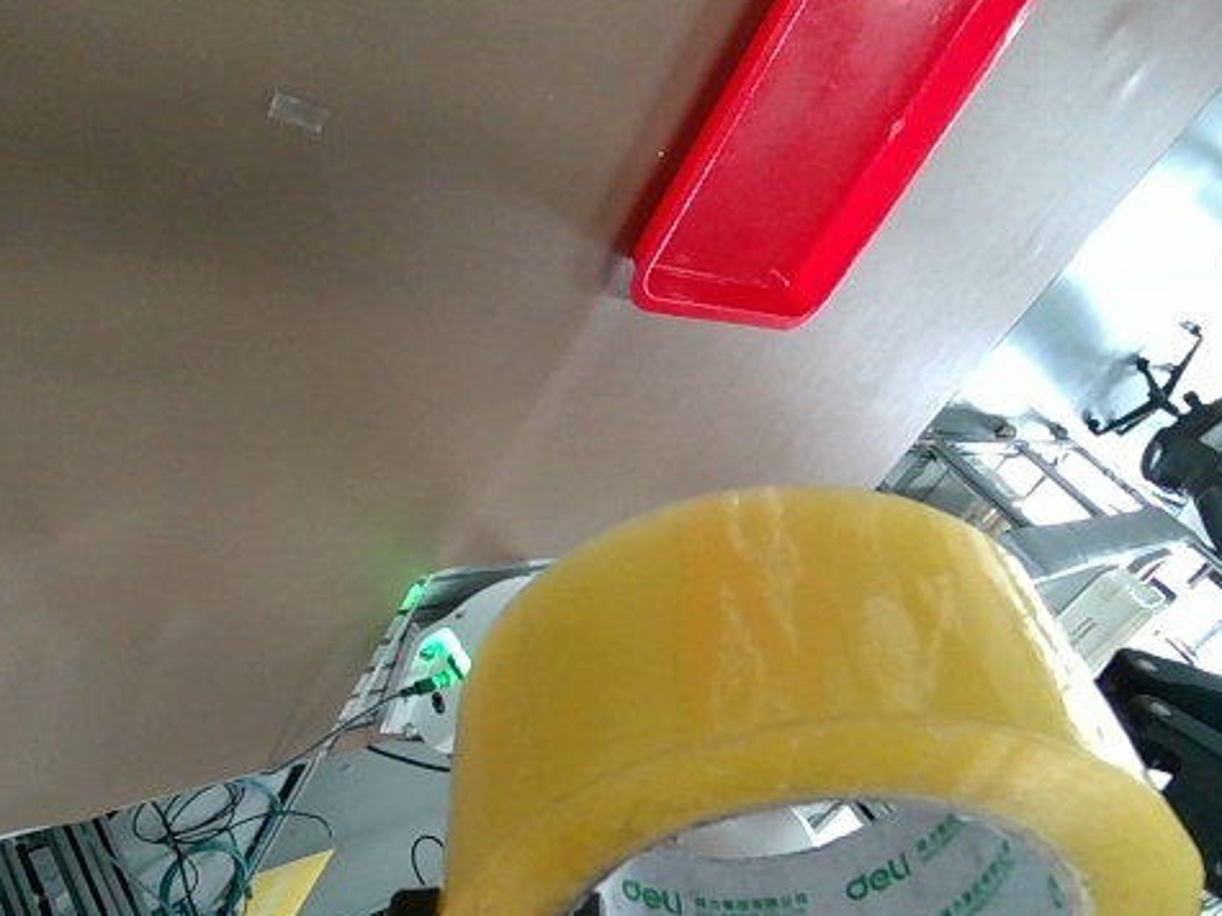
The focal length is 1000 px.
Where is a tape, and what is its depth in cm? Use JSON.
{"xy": [755, 649], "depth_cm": 11.8}
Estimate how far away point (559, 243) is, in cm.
69.4
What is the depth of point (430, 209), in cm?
60.7
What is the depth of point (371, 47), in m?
0.508
